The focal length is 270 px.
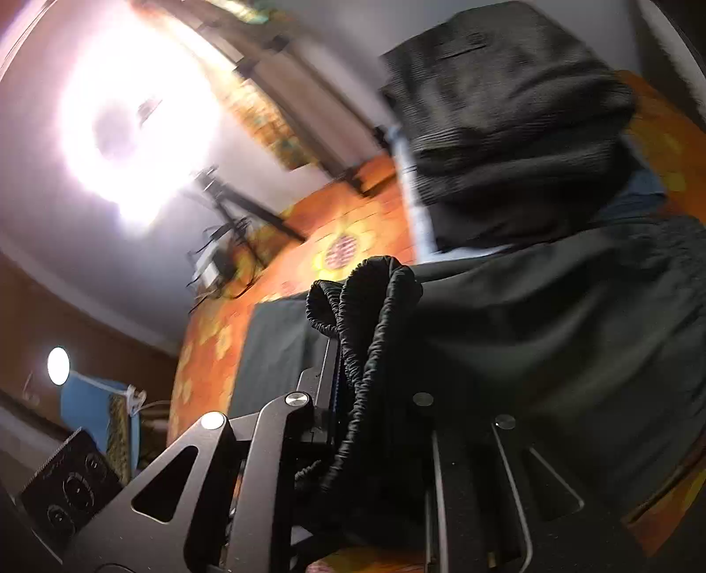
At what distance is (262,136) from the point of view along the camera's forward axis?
33.2 cm

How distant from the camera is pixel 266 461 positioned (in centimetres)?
5.2

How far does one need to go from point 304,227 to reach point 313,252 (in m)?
0.076

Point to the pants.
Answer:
(552, 335)

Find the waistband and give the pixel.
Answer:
(375, 318)

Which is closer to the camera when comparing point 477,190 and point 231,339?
point 477,190

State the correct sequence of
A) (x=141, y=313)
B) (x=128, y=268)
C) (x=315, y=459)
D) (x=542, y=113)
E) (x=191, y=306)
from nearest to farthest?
(x=315, y=459), (x=542, y=113), (x=128, y=268), (x=191, y=306), (x=141, y=313)

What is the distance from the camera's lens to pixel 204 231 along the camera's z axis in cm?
56.1

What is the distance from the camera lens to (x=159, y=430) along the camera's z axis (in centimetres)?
72.1

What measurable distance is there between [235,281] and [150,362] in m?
1.549

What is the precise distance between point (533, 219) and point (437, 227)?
3.14 inches

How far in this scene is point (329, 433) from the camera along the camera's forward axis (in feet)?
0.227

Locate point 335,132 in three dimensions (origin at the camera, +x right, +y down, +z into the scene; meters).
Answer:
(-0.026, -0.216, 0.356)

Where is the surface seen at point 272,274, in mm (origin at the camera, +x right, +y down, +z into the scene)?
(-136, -9, 438)

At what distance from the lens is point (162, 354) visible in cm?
152.2

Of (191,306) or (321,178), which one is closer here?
(321,178)

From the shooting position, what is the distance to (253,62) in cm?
24.0

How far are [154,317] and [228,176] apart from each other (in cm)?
123.7

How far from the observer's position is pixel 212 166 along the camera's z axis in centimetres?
38.5
